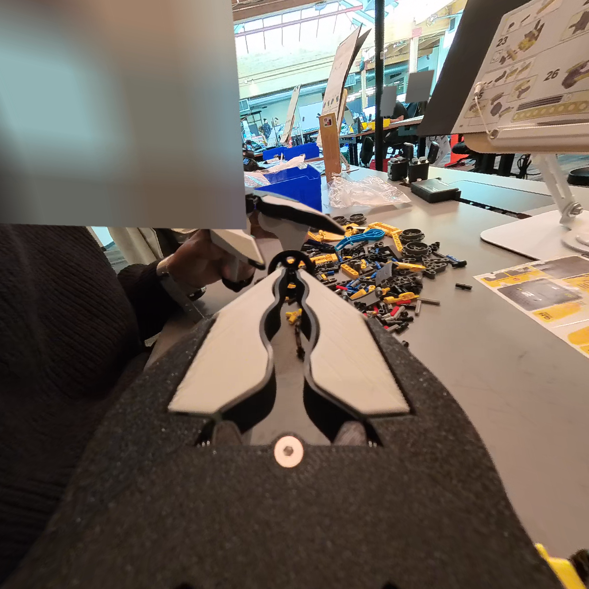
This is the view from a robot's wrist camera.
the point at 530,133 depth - 255 mm
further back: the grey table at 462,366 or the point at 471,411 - The grey table at 462,366
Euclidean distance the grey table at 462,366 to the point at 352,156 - 5264 mm
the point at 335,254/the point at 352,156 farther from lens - The point at 352,156
